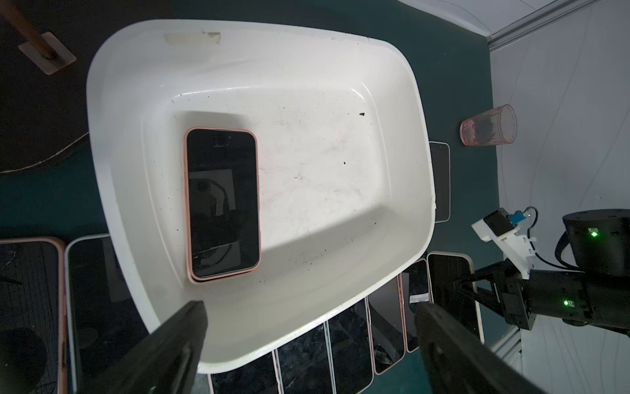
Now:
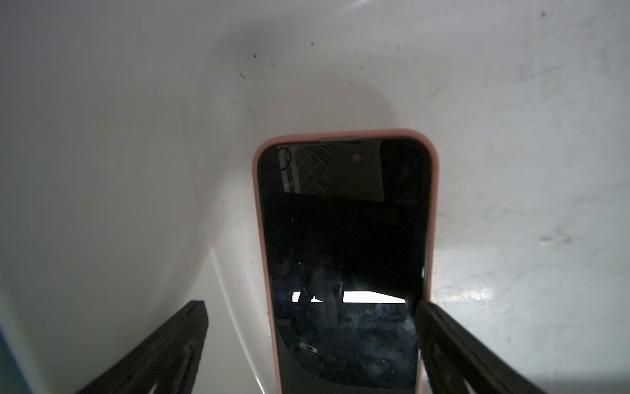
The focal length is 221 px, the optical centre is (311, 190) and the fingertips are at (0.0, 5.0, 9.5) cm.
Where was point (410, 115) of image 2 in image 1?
[248, 128]
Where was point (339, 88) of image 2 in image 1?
[221, 114]
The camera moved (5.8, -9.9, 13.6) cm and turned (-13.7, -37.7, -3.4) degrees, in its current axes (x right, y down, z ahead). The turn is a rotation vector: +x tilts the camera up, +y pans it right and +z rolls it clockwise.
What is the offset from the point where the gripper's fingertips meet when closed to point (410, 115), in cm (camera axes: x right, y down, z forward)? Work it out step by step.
Match in image 1: (248, 128)
Lens distortion: small, but non-square pixels can throw off triangulation
Depth ≈ 9.7 cm
Right of the camera ≈ 4.4 cm
Down from the camera ≈ -3.1 cm
From the fingertips = (right, down, depth) − fingertips = (4.4, -3.1, 9.7) − (0.0, 5.0, 9.5) = (4.4, -8.1, 0.2) cm
Would the fingertips close on that exact spot? no
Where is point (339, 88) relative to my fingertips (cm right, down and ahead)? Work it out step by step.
Match in image 1: (221, 114)
Lens distortion: small
Corrected for the turn = (221, 114) rotated by (13.7, 37.7, 3.4) degrees = (378, 50)
Shift in x = 378 − 339 = 39 px
Pixels from centre = 378 − 311 = 67 px
Depth = (focal length × move right − pixels from centre × move ahead) / shift = (221 × 5.8 − 67 × 13.6) / 39 = (1281.8 − 911.2) / 39 = 370.6 / 39 = 9.5 cm
Right of the camera ≈ 1.2 cm
Down from the camera ≈ -4.1 cm
From the fingertips = (right, down, depth) − fingertips = (1.2, -4.1, 9.5) − (0.0, 5.0, 9.5) = (1.2, -9.1, 0.0) cm
Would the fingertips close on that exact spot? no
